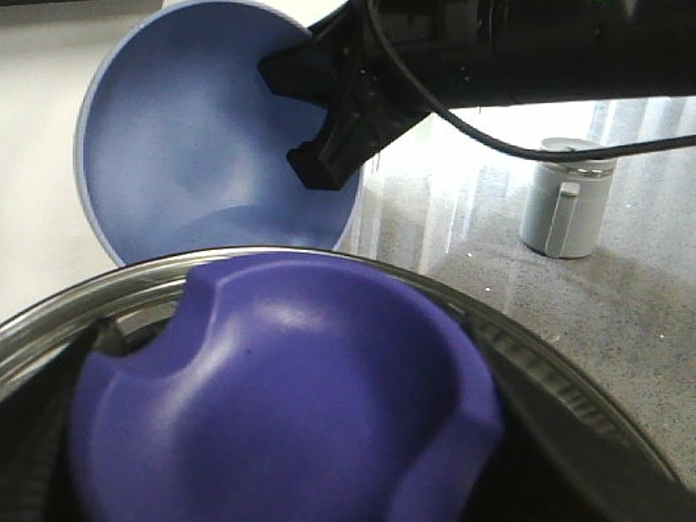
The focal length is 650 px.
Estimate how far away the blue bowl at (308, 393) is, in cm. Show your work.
Actual size ≈ 5.5 cm
Opposite edges: (77, 389), (494, 389)
Size in pixels = 494 - 77 = 417 px
Distance = focal length * actual size / size in pixels = 650 * 5.5 / 417 = 8.6 cm
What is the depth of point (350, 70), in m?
0.28
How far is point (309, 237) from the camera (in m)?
0.34
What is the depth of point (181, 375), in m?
0.09
